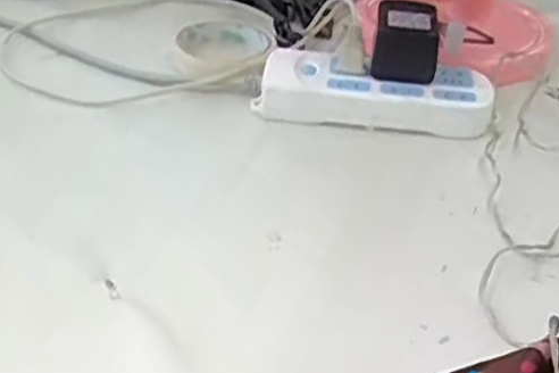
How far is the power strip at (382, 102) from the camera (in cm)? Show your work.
Edge pixels: (261, 82), (493, 105)
True size ≈ 18.9 cm
Size in pixels = √((493 - 261)² + (105 - 82)²) = 233 px
Focal length ≈ 720 px
Distance = focal length × true size / size in pixels = 720 × 18.9 / 233 = 58.4 cm
